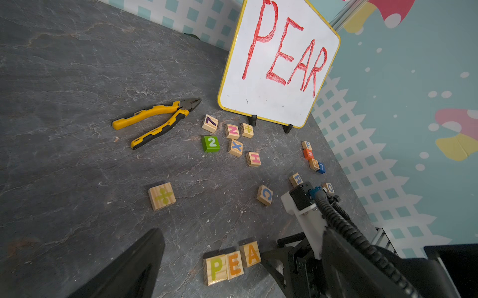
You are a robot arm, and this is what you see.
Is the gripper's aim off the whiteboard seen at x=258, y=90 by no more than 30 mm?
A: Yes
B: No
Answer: B
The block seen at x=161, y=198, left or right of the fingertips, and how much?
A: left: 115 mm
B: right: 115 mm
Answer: A
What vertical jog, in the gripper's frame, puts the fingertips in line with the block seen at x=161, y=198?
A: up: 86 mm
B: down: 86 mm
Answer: B
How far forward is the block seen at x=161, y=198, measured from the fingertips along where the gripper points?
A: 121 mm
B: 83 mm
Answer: A
